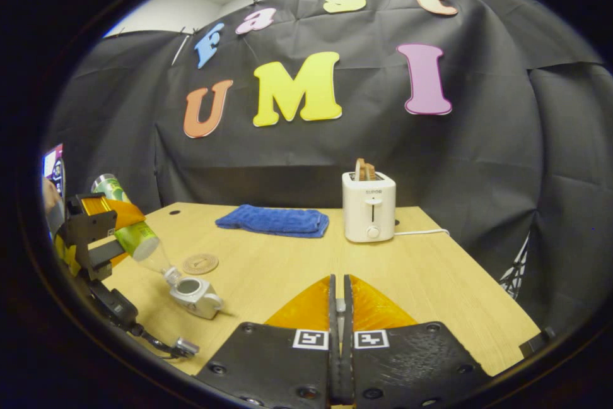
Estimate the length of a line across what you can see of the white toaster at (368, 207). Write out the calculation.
True size ~ 12.2 cm
Endpoints: (343, 207), (395, 207)
Size in pixels = 395 - 343 = 52 px
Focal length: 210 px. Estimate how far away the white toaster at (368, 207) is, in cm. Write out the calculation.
Distance from the camera = focal length * true size / size in pixels = 210 * 12.2 / 52 = 49.3 cm
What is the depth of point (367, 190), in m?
0.46
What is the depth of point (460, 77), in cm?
47.3
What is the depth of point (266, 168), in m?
0.74
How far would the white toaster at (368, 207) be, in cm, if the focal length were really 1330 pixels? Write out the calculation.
Distance from the camera = focal length * true size / size in pixels = 1330 * 12.2 / 52 = 312.0 cm
